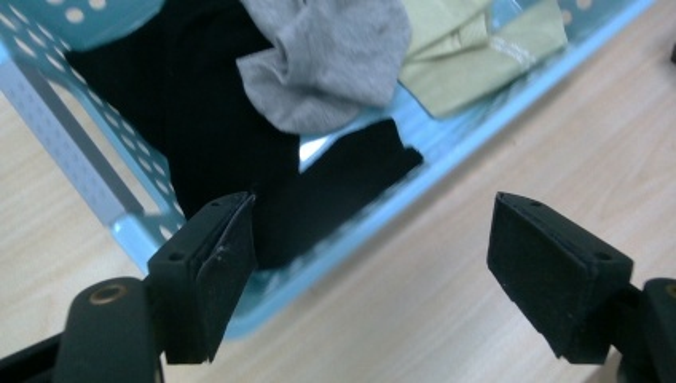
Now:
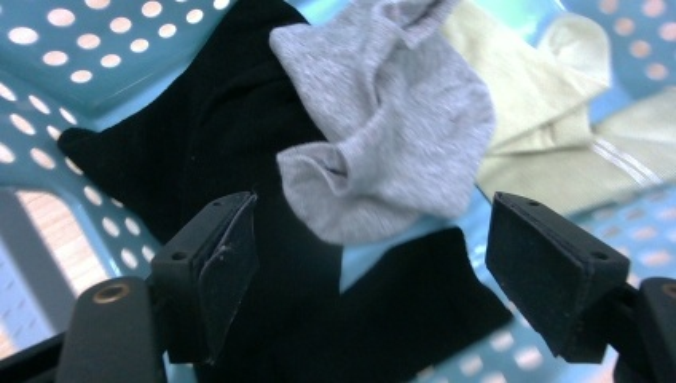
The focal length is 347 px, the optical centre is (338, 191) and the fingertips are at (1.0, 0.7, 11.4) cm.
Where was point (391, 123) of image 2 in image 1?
[319, 22]
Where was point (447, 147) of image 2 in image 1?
[371, 49]
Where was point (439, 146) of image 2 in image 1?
[364, 47]
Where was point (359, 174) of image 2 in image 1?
[295, 58]
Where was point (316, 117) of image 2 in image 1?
[264, 29]
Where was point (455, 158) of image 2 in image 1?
[379, 59]
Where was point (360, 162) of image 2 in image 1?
[294, 46]
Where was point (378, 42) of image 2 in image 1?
out of view
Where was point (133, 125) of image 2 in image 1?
[119, 50]
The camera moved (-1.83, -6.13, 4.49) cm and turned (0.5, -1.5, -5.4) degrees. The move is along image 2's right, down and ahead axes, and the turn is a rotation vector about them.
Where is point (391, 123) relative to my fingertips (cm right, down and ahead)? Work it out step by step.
Same point in image 1: (319, 22)
Lens distortion: small
Corrected for the turn = (319, 22) rotated by (-0.5, 1.5, 5.4) degrees = (344, 25)
Disparity in y = 25 - 123 = -98 px
Pixels from centre = 25 - 191 = -166 px
Depth = (focal length * move down - pixels from centre * move ahead) / disparity = (347 * (-6.13) - (-166) * 4.49) / (-98) = (-2127.11 - (-745.34)) / (-98) = -1381.77 / (-98) = 14.1 cm
Right of the camera = (x - centre x) * depth / focal length = (391 - 338) * 14.1 / 347 = 2.2 cm
Down from the camera = (y - centre y) * depth / focal length = (123 - 191) * 14.1 / 347 = -2.8 cm
From the fingertips = (right, down, depth) - fingertips = (2.2, -2.8, 14.1) - (1.0, 0.7, 11.4) = (1.2, -3.5, 2.7) cm
Would the fingertips close on that exact spot? no
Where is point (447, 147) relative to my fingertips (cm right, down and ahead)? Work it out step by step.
Same point in image 1: (371, 49)
Lens distortion: small
Corrected for the turn = (371, 49) rotated by (-0.5, 1.5, 5.4) degrees = (393, 56)
Disparity in y = 56 - 147 = -91 px
Pixels from centre = 56 - 191 = -135 px
Depth = (focal length * move down - pixels from centre * move ahead) / disparity = (347 * (-6.13) - (-135) * 4.49) / (-91) = (-2127.11 - (-606.15)) / (-91) = -1520.96 / (-91) = 16.7 cm
Right of the camera = (x - centre x) * depth / focal length = (447 - 338) * 16.7 / 347 = 5.2 cm
Down from the camera = (y - centre y) * depth / focal length = (147 - 191) * 16.7 / 347 = -2.1 cm
From the fingertips = (right, down, depth) - fingertips = (5.2, -2.1, 16.7) - (1.0, 0.7, 11.4) = (4.2, -2.8, 5.3) cm
Would the fingertips close on that exact spot? no
